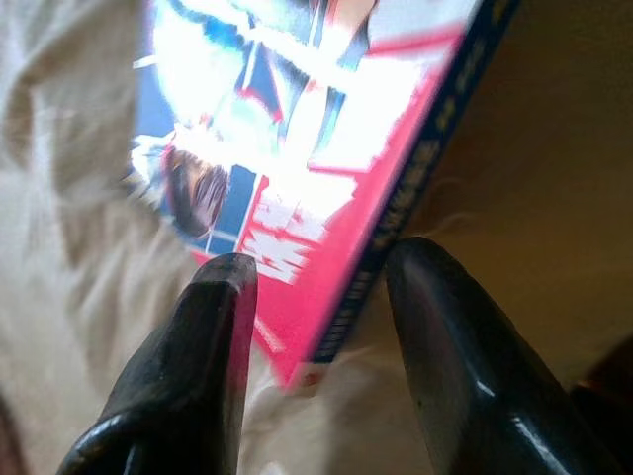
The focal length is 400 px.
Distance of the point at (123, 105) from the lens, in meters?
The distance between the lens and the point at (123, 105) is 0.184 m.
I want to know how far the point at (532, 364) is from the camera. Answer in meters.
From the lens, the point at (532, 364) is about 0.061 m away.
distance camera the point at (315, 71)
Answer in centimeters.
In camera coordinates, the point at (315, 71) has a depth of 11.2 cm.
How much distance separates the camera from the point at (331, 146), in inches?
The distance from the camera to the point at (331, 146) is 4.3 in.
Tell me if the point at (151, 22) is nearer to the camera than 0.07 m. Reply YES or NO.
NO.
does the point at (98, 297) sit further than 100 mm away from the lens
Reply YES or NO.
YES.
